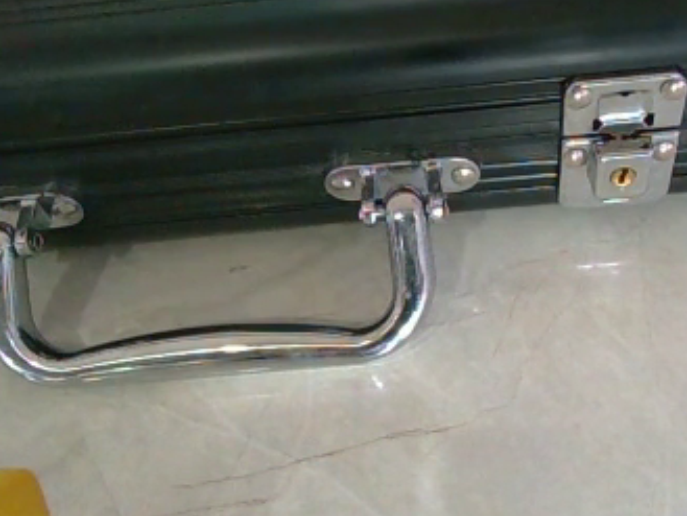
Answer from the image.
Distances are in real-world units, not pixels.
**I want to know how far the point at column 289, row 128 is from the point at column 625, row 362.**
About 9.3cm apart.

**Given the point at column 660, row 372 and the point at column 364, row 239, return the one closer to the camera.**
The point at column 660, row 372 sits closer.

**Tell me the distance between the camera and the point at column 197, row 132.**
Looks like 18.5cm.

**Is the point at column 289, row 128 more distant from the camera than 30cm?**
No.

**Depth to the point at column 424, row 345, please.**
Roughly 19.5cm.

